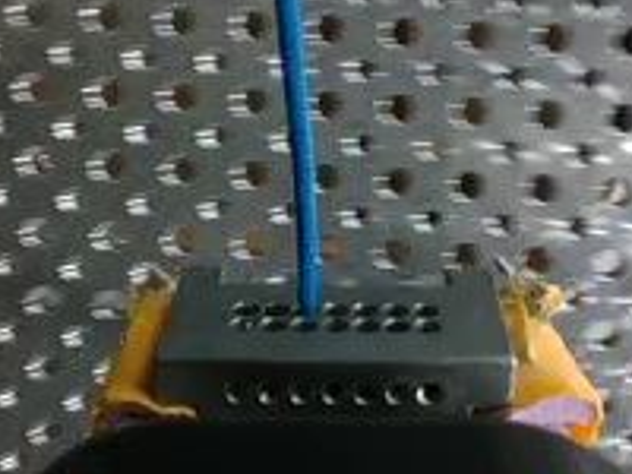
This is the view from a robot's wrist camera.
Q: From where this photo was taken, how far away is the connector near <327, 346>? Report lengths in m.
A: 0.113
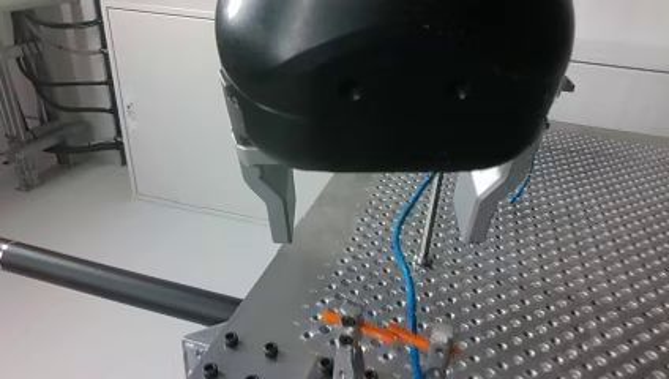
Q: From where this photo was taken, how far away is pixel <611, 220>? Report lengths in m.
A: 0.548
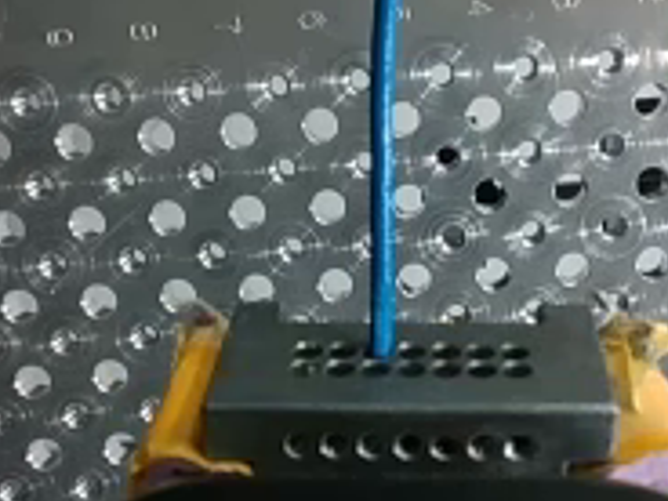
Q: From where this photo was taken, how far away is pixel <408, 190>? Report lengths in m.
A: 0.273
